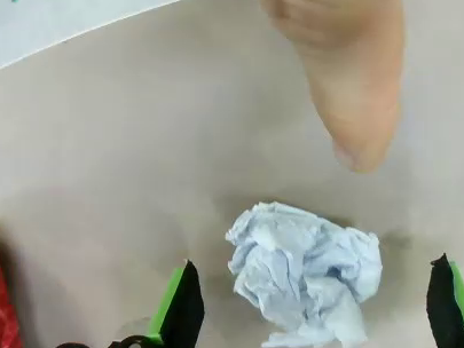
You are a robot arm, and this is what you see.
- Is less or more of the paper ball found on the photo's right half than on its left half?
= more
- Imagine wiping the image blank with a sideways stroke beginning at the right border. Does the paper ball vanish ahead of the centre point?
= yes
